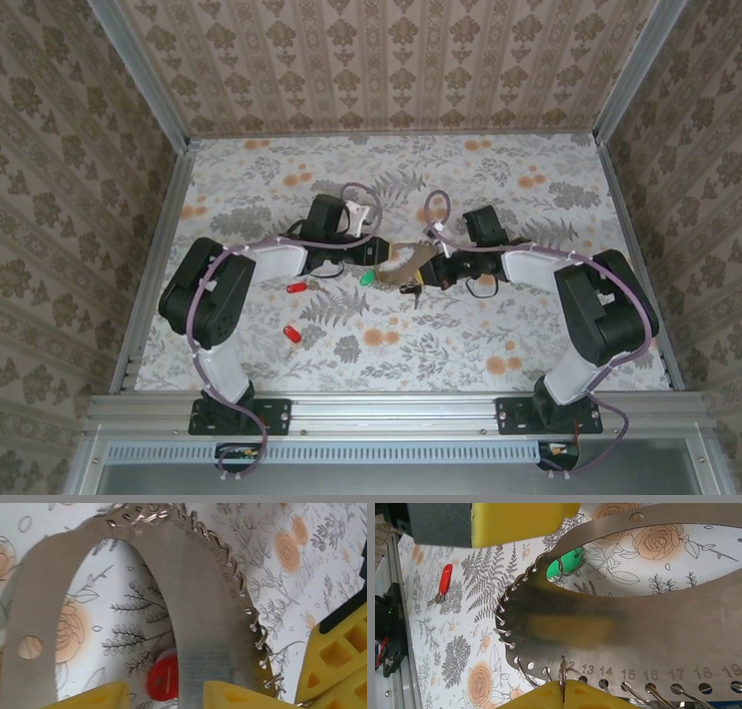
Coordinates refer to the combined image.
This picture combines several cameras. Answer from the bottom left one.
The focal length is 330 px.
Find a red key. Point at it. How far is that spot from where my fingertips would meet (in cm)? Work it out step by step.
Where the fingertips would meet: at (166, 695), depth ~ 9.4 cm
Red key: at (161, 676), depth ~ 16.6 cm
Forward = object depth - fingertip depth = 16.6 - 9.4 = 7.2 cm
Right of the fingertips ~ -0.1 cm
Down from the fingertips ~ 1.7 cm
Distance = sqrt(forward**2 + right**2 + down**2) = sqrt(7.2**2 + (-0.1)**2 + 1.7**2) = 7.4 cm
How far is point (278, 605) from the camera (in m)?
0.263
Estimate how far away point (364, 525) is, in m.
0.450
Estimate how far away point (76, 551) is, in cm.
15.7
